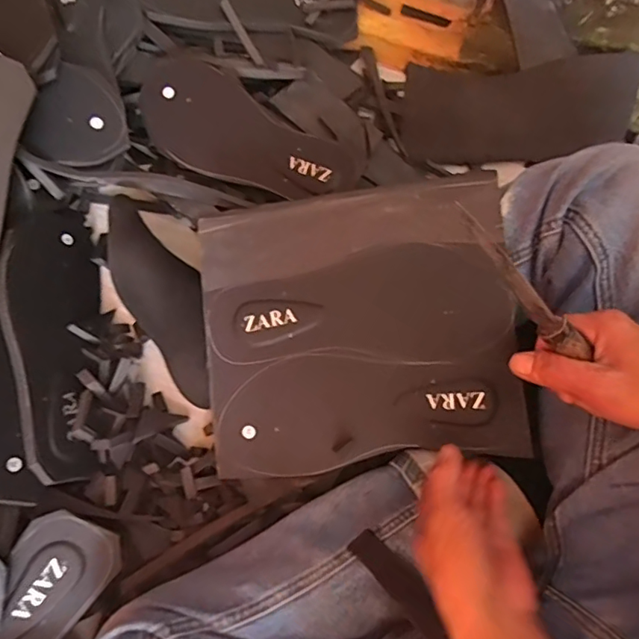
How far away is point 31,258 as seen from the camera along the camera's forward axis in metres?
0.47

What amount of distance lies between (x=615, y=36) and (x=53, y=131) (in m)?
0.59

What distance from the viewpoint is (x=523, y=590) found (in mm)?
317

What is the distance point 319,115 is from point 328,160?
70 millimetres

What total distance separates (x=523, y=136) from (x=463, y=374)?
1.016 ft

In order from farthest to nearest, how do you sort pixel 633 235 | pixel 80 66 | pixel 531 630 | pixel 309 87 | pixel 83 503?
1. pixel 309 87
2. pixel 80 66
3. pixel 83 503
4. pixel 633 235
5. pixel 531 630

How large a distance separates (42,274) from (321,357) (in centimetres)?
27.2

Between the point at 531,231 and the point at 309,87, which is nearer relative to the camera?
the point at 531,231

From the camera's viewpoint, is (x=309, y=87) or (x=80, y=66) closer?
(x=80, y=66)

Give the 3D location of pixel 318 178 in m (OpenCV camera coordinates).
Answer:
(-0.001, -0.144, 0.526)

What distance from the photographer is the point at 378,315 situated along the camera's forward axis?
0.44m

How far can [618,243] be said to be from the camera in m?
0.38

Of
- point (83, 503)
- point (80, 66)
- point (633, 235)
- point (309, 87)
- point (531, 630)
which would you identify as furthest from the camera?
point (309, 87)

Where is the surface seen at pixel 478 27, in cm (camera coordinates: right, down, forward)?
(18.3, -33.4, 59.2)

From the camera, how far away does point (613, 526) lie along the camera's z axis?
0.38m

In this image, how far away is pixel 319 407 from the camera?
442 mm

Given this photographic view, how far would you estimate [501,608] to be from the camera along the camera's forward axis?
29.8 cm

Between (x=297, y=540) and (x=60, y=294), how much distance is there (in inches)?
12.37

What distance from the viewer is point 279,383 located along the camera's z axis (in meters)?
0.45

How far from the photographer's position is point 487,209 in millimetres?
423

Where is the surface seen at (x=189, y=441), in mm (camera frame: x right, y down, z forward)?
(-126, 118, 499)

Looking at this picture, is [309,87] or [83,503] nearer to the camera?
[83,503]

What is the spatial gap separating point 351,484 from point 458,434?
10.2cm
